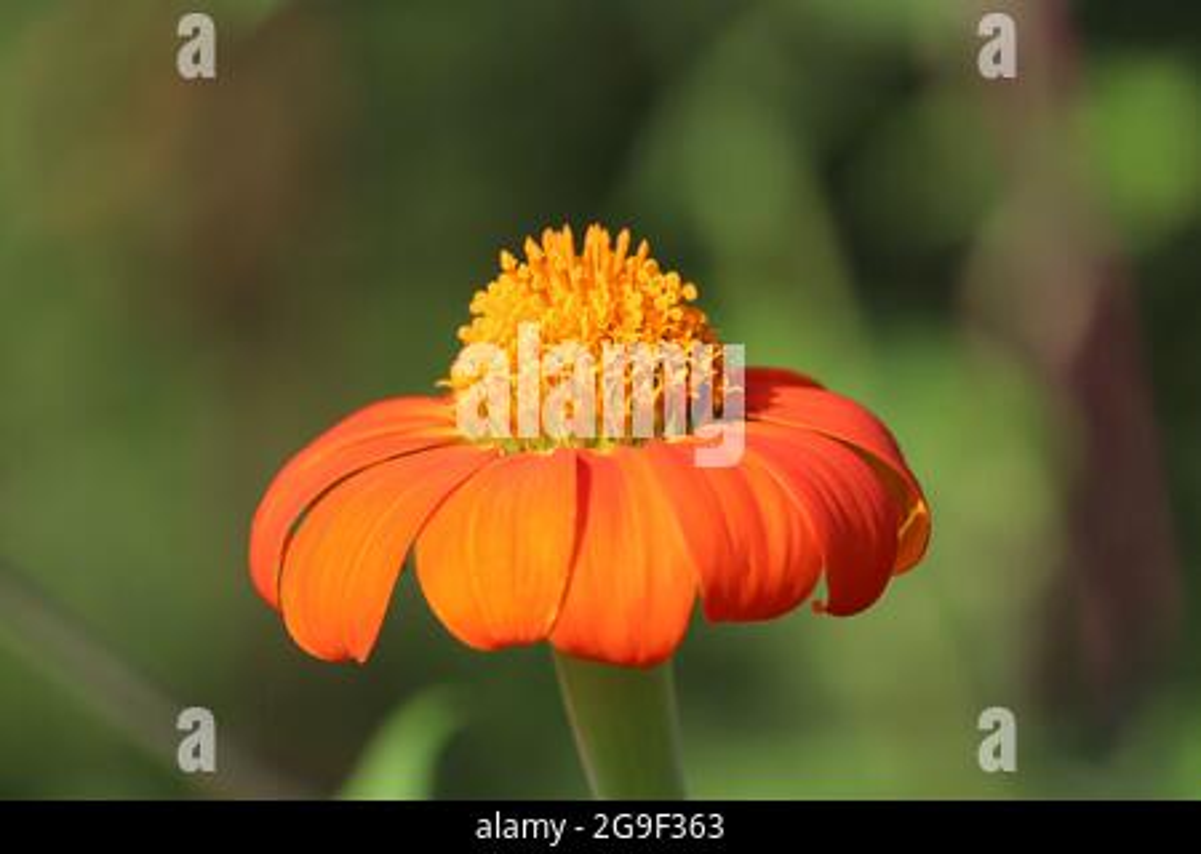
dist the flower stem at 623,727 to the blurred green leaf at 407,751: 5.5cm.
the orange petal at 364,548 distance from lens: 22.4cm.
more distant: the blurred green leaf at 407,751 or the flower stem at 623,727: The blurred green leaf.
